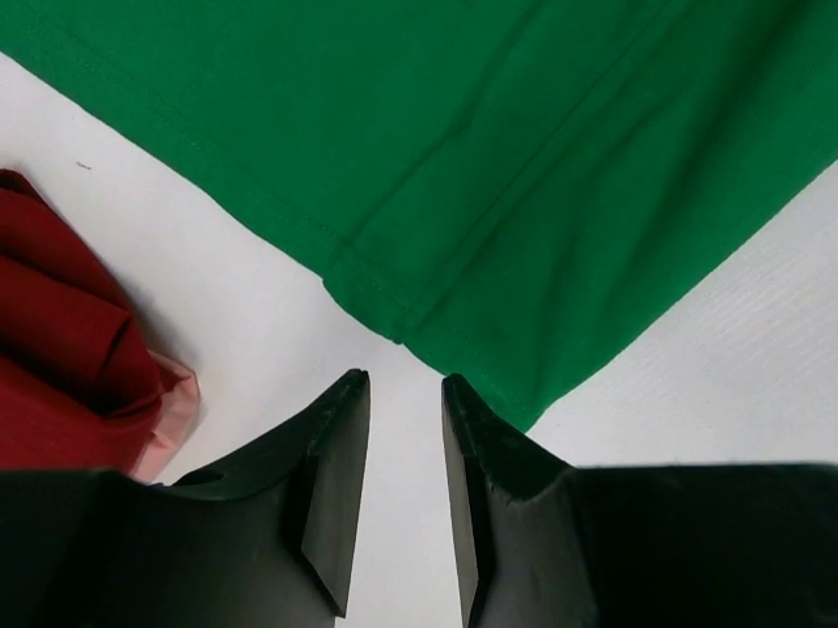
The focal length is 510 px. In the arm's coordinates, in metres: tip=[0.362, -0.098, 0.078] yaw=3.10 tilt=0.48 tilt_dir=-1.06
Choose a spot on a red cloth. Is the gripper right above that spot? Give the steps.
Red cloth: pixel (80, 376)
Where the gripper would land: (446, 296)
Offset right in the image ≈ -0.160 m
Offset up in the image ≈ -0.044 m
Image right, in the arm's axes = (cos(yaw), sin(yaw)) = (cos(3.10), sin(3.10)) = (-0.999, 0.042)
Image up, in the arm's axes = (-sin(yaw), cos(yaw)) = (-0.042, -0.999)
Move = offset right * image right + offset up * image up = -0.160 * (-0.999, 0.042) + (-0.044) * (-0.042, -0.999) = (0.162, 0.037) m
New position = tip + move = (0.362, -0.098) + (0.162, 0.037) = (0.524, -0.061) m
Distance to move = sqrt(0.162^2 + 0.037^2) = 0.166 m
Lined up (within 0.02 m)? 0.166 >= 0.02, so no
